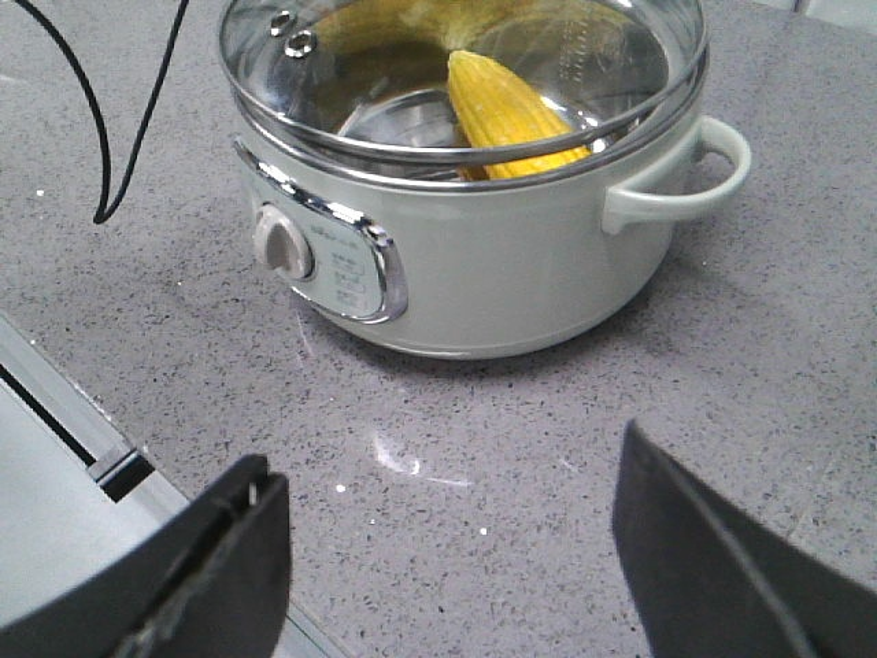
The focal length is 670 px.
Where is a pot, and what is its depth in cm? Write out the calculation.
Location: (433, 261)
Opposite edges: (243, 179), (744, 179)
Span in the image = 744 - 243 = 501 px
Actual span ≈ 22.8 cm
Distance = focal length × actual span / span in the image = 670 × 22.8 / 501 = 30.5 cm
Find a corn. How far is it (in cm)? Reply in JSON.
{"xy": [500, 110], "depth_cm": 37.9}
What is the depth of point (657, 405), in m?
0.356
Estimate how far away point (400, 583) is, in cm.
30.4
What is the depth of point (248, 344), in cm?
39.6
